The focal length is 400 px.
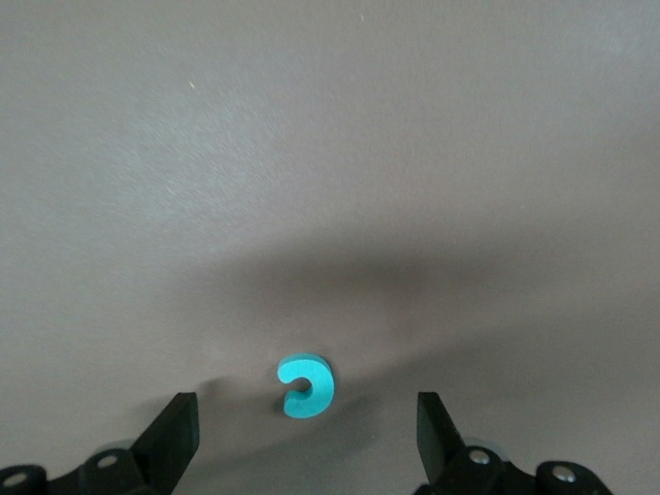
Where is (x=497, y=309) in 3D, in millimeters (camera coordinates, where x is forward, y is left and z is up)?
(168, -69, -24)

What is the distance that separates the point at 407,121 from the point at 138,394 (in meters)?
0.155

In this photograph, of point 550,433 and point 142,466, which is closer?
point 142,466

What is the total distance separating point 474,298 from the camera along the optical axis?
0.548 feet

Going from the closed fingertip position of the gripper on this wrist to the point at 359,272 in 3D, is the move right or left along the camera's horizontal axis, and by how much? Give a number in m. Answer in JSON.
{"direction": "right", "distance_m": 0.021}

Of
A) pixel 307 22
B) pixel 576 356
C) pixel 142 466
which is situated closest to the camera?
pixel 142 466

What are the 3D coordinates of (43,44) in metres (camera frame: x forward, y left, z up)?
(0.147, 0.107, 0.077)

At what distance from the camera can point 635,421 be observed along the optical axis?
17.7 cm

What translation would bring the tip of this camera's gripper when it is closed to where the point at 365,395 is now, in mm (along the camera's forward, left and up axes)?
(4, -24, 2)

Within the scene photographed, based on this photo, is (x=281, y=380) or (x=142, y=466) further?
(x=281, y=380)

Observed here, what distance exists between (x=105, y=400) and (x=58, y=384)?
0.020m

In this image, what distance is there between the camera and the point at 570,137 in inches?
6.38

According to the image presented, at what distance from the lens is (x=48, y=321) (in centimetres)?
15.7

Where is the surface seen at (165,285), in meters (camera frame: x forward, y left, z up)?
(0.159, 0.067, -0.013)

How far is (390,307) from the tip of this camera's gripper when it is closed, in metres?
0.052

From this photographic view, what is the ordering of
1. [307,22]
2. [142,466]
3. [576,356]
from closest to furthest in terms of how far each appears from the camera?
[142,466] → [307,22] → [576,356]

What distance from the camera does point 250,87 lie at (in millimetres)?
153

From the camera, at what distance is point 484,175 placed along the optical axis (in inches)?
6.37

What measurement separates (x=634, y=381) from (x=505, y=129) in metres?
0.125

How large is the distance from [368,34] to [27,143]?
136 millimetres

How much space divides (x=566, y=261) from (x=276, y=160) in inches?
5.02

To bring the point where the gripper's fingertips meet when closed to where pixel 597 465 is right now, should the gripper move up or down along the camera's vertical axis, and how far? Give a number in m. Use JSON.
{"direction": "down", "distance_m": 0.034}

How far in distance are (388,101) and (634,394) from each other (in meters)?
0.167

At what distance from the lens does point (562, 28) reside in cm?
15.7

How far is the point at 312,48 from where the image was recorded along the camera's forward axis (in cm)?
15.2

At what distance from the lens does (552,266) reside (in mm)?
168
